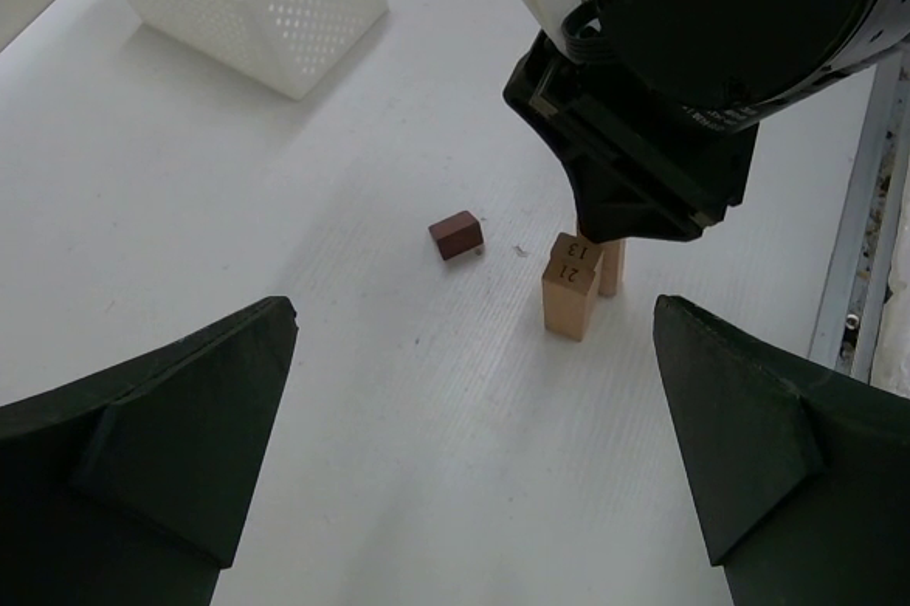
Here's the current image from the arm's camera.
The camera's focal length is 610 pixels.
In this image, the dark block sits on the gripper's left.
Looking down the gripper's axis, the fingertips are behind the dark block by 6.5 inches.
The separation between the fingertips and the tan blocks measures 6.3 inches.
